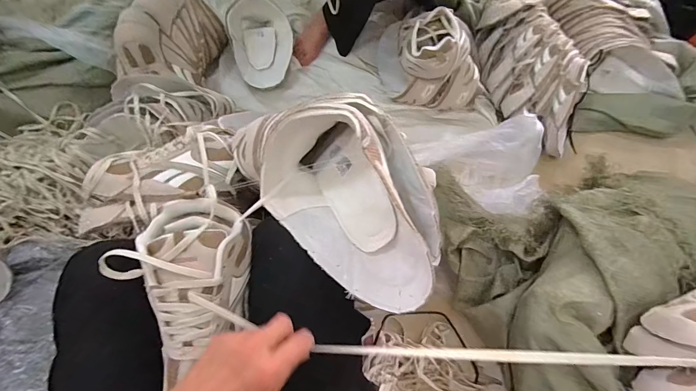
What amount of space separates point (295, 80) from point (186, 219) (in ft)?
2.26

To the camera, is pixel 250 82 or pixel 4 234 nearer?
pixel 4 234

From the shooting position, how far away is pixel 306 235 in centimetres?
39.5

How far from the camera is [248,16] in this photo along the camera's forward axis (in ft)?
3.40

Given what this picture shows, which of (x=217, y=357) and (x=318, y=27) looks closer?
(x=217, y=357)

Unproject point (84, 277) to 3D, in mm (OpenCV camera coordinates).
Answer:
(-305, 96, 403)

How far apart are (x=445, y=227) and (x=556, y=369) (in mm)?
336

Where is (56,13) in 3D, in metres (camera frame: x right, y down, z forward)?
(-0.808, -0.506, 0.965)

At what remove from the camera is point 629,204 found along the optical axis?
714mm

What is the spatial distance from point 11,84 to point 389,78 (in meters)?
0.93

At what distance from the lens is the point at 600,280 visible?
0.58m

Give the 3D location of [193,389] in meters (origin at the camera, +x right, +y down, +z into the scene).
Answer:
(-0.116, 0.146, 0.260)

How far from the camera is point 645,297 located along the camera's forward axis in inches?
22.35

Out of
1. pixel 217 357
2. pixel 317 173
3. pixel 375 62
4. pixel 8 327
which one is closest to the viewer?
pixel 217 357

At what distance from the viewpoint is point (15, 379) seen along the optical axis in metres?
0.54

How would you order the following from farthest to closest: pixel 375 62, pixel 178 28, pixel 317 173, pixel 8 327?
pixel 375 62 → pixel 178 28 → pixel 8 327 → pixel 317 173

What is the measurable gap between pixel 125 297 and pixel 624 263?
30.34 inches

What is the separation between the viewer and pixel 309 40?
1055mm

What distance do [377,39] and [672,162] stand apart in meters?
0.90

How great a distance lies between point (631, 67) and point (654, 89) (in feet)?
0.27

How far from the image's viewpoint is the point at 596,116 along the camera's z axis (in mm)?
952

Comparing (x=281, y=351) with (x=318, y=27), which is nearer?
(x=281, y=351)

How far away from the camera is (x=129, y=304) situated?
0.42m
